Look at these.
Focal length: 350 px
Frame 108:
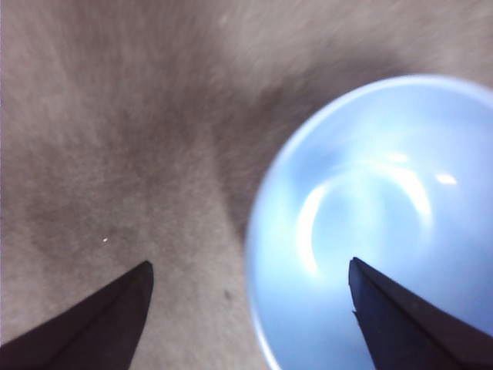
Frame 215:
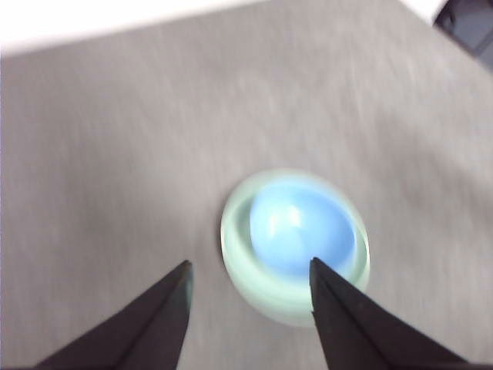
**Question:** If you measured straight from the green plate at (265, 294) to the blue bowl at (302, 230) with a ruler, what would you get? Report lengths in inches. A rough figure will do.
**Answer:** 4 inches or so.

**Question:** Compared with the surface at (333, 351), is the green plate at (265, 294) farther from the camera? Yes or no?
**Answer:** Yes

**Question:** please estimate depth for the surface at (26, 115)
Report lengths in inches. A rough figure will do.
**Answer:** It's roughly 19 inches from the lens.

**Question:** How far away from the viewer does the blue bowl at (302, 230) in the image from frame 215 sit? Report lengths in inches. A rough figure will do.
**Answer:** It's about 19 inches away.

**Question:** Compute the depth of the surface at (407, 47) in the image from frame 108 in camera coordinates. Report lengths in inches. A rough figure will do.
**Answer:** It's 7 inches away.

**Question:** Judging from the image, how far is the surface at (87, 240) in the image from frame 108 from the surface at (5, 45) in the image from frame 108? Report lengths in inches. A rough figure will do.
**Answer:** About 4 inches apart.

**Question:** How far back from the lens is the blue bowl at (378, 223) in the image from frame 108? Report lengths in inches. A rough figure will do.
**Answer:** About 7 inches.

